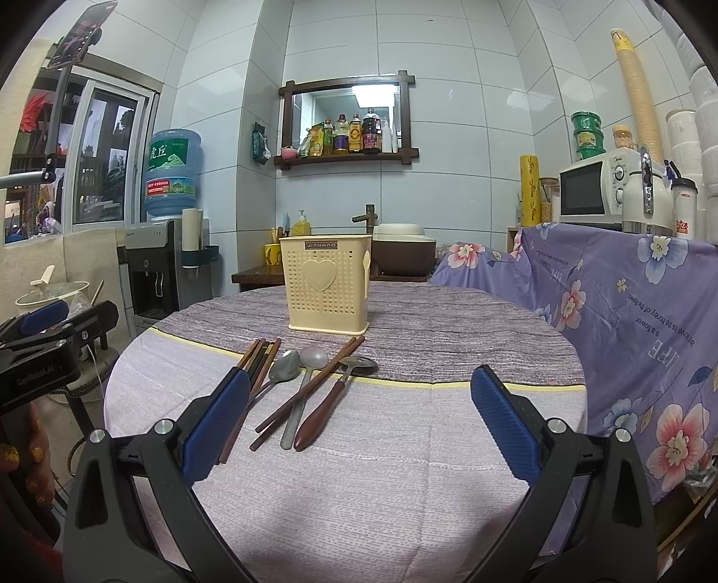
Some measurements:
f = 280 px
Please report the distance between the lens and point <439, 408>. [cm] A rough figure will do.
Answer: approximately 24 cm
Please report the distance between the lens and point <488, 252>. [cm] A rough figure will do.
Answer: approximately 92 cm
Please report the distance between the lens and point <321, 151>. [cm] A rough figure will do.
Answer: approximately 128 cm
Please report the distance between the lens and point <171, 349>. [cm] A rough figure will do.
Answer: approximately 35 cm
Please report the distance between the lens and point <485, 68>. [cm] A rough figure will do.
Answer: approximately 111 cm
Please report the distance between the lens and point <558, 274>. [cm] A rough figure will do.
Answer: approximately 78 cm
